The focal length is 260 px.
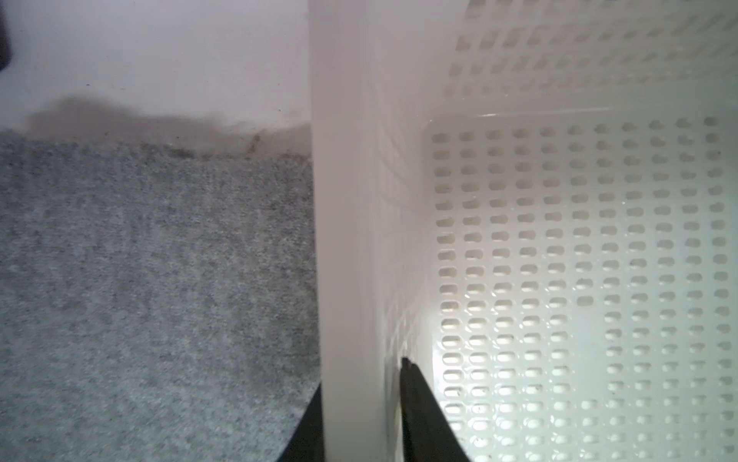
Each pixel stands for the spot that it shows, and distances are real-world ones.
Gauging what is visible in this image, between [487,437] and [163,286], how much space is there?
0.598 feet

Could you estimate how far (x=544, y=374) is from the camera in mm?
143

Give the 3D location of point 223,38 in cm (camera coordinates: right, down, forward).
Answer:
(-9.0, -10.9, 15.9)

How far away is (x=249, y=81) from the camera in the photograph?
157 millimetres

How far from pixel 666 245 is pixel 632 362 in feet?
0.205

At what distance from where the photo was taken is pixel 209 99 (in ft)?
0.515

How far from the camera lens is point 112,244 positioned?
0.113 metres

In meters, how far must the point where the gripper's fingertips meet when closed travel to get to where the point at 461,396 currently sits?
0.084

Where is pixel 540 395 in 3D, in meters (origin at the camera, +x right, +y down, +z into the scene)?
(0.095, 0.087, 0.144)

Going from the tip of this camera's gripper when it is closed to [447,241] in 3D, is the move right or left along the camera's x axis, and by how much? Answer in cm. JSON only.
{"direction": "right", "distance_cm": 4.3}

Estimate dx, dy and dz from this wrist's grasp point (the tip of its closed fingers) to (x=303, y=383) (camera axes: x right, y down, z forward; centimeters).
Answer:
(-3.5, 2.5, 4.0)

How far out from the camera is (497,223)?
0.143 m

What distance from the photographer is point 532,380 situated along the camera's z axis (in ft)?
0.471

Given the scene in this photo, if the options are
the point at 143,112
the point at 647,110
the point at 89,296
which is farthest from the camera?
the point at 143,112

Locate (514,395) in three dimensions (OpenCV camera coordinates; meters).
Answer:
(0.081, 0.087, 0.144)

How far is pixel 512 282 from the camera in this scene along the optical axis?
143 mm

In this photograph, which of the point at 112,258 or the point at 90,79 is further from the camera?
the point at 90,79

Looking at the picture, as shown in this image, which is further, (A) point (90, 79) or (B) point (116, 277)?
(A) point (90, 79)

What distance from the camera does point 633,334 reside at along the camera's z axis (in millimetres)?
141

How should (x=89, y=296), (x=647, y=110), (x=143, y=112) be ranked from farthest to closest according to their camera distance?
(x=143, y=112) → (x=647, y=110) → (x=89, y=296)

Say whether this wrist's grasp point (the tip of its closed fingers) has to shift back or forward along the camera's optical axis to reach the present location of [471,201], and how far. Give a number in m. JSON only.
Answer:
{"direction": "forward", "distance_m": 0.047}

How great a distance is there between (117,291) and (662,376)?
0.898 ft

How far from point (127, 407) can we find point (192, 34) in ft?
0.621

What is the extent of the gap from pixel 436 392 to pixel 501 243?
88 mm

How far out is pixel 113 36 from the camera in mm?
161

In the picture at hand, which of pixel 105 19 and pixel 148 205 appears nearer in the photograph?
pixel 148 205

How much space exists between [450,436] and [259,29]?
0.677 feet
